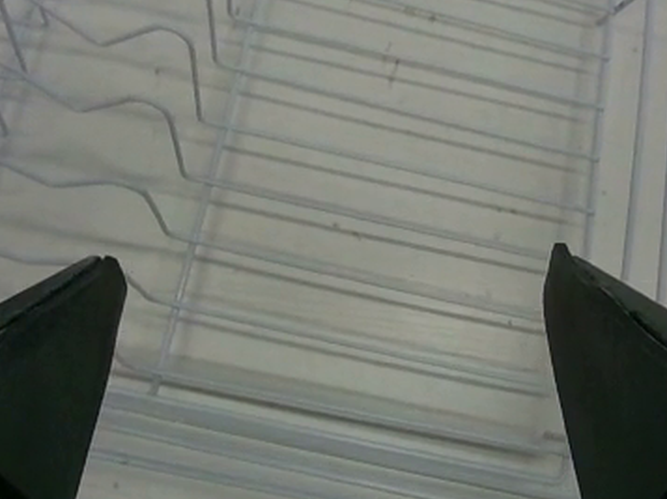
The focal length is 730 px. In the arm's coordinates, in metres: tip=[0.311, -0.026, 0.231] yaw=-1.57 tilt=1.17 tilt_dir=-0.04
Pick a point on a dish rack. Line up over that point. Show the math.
Dish rack: at (307, 53)
Spot straight below the gripper: (293, 383)
Gap right in the image ≈ 0.002 m
Gap up in the image ≈ 0.173 m
Image right, in the arm's axes = (cos(yaw), sin(yaw)) = (cos(-1.57), sin(-1.57)) = (0.001, -1.000)
Image up, in the arm's axes = (-sin(yaw), cos(yaw)) = (1.000, 0.001)
Move = gap right · image right + gap up · image up = 0.002 · (0.001, -1.000) + 0.173 · (1.000, 0.001) = (0.173, -0.002) m
New position = tip + move = (0.311, -0.026) + (0.173, -0.002) = (0.484, -0.028) m
Distance to move = √(0.173² + (-0.002)²) = 0.173 m
Lined up before moving (within 0.02 m)? 0.173 ≥ 0.02, so no
